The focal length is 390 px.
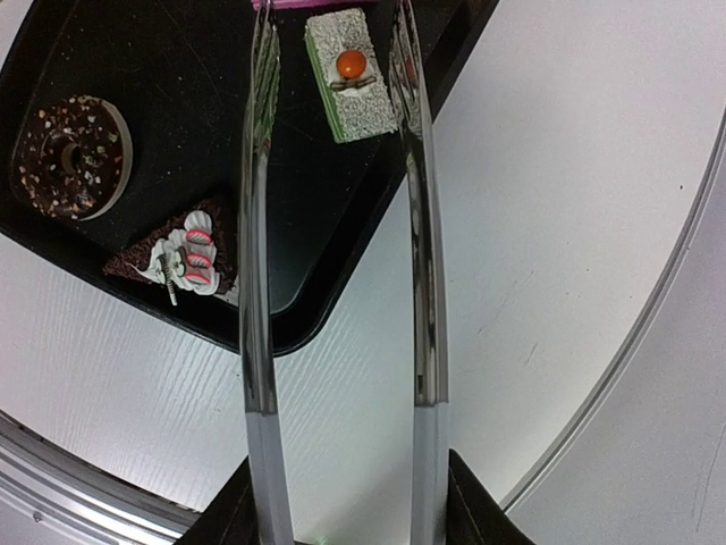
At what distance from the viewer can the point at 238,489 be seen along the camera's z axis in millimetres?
75

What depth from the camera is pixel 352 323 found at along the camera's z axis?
23.8cm

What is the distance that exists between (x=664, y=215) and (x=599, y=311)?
10.4 centimetres

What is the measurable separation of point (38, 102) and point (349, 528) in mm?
399

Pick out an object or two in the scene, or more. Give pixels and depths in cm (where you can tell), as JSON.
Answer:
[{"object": "chocolate slice", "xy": [182, 259], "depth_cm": 17.2}, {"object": "green cake", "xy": [349, 75], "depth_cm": 15.7}, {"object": "chocolate ring", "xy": [69, 156]}]

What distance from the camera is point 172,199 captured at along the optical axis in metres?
0.200

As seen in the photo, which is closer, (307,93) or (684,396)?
(307,93)

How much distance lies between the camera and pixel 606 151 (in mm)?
232

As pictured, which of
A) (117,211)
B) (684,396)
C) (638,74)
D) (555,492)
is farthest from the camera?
(555,492)

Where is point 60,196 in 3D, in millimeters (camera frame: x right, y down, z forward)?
(-152, -39, 160)

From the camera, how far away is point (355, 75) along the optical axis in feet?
0.514

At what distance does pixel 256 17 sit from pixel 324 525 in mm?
374

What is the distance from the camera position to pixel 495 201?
230 millimetres

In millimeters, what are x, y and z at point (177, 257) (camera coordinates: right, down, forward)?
(-85, -8, 174)

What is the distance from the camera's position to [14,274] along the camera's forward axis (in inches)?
7.59

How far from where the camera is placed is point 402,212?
8.80 inches

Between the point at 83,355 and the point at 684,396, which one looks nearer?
the point at 83,355

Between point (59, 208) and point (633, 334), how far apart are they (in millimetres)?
445
